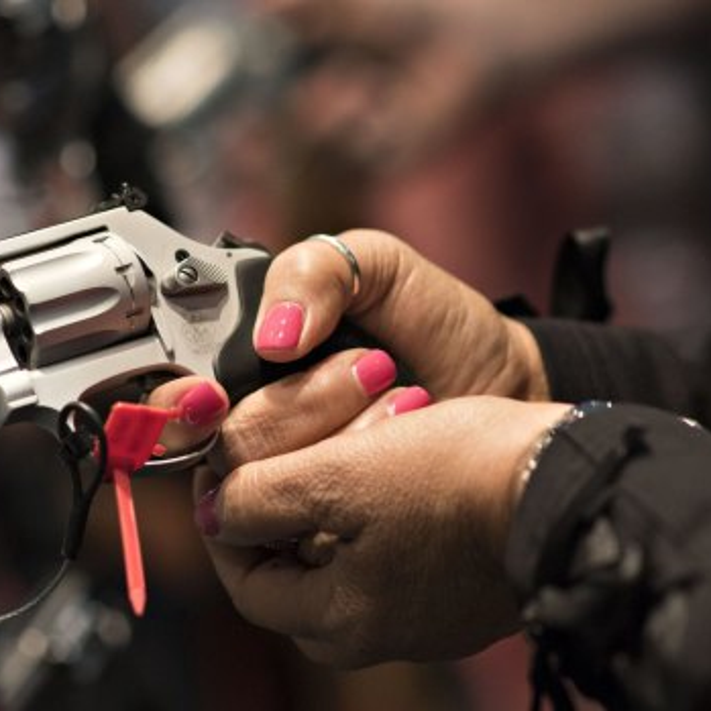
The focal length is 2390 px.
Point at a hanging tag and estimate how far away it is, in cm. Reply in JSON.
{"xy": [125, 463], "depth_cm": 93.3}
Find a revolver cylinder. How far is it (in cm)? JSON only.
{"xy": [72, 300], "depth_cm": 93.1}
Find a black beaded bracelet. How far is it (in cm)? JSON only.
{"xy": [551, 436], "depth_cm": 87.6}
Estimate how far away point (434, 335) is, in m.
1.072
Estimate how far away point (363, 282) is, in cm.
102.9
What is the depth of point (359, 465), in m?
0.936
